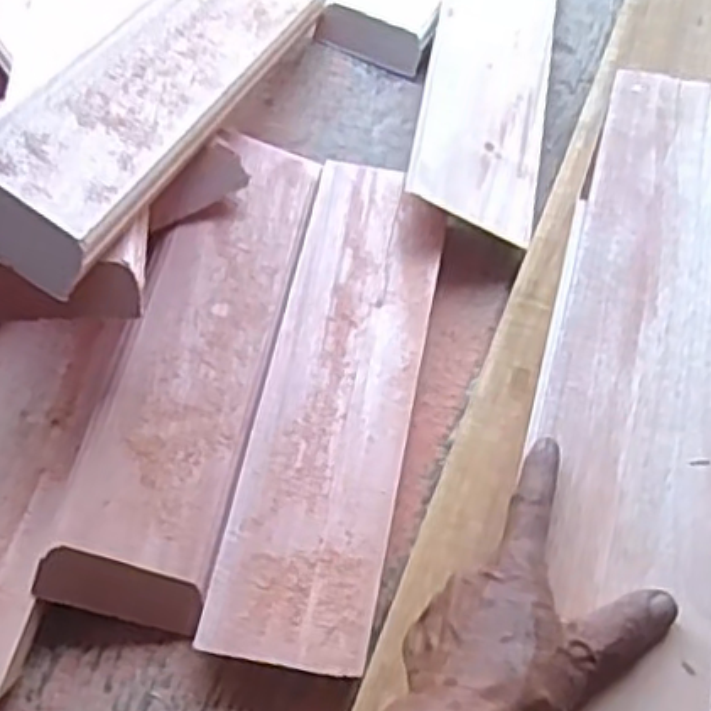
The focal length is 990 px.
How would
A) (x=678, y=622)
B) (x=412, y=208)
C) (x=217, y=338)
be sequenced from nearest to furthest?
1. (x=678, y=622)
2. (x=217, y=338)
3. (x=412, y=208)

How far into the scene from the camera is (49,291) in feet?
2.028

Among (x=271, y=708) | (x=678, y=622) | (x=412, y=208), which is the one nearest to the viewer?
(x=678, y=622)

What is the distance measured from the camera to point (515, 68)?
89.4 cm

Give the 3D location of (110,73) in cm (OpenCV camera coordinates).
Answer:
(-17.5, -20.2, 72.5)

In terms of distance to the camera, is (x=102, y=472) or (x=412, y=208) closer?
(x=102, y=472)

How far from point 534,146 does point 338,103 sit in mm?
189

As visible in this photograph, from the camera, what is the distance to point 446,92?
2.763 ft

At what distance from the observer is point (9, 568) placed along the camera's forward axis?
64.9 centimetres

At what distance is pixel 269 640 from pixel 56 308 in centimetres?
25.2

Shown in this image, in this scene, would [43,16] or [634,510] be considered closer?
[634,510]

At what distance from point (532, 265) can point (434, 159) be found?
0.383 ft

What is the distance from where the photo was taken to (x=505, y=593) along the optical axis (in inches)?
18.03

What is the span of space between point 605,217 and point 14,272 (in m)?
0.380

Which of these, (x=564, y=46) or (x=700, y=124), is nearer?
(x=700, y=124)

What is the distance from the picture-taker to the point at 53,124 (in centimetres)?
66.6

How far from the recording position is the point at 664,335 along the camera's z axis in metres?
0.580

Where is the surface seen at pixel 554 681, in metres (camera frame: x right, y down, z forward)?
(0.090, 0.147, 0.435)

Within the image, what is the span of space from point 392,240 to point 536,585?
1.307ft

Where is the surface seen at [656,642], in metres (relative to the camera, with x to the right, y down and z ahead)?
(0.148, 0.141, 0.474)

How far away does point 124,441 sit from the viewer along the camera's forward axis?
0.679 metres

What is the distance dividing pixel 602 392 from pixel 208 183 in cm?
36.8

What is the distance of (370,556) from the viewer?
2.162 ft
